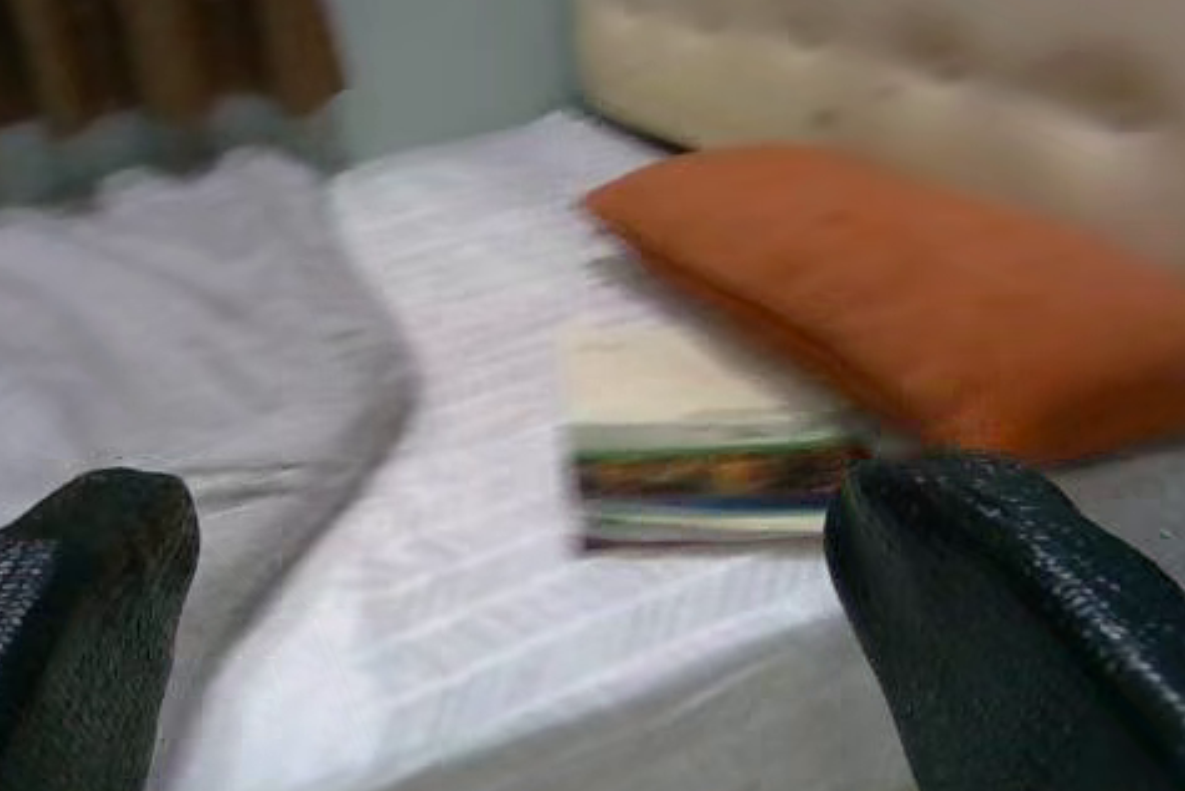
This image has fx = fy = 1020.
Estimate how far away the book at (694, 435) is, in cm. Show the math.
Physical span: about 20.1 cm
Endpoints: (567, 440), (864, 429)
Span in the image = sqrt((864 - 567)^2 + (440 - 429)^2) = 297 px
Depth = focal length * physical span / span in the image = 1020 * 20.1 / 297 = 69.0 cm
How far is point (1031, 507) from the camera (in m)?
0.08
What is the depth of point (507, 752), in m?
0.52
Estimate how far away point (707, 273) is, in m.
0.79
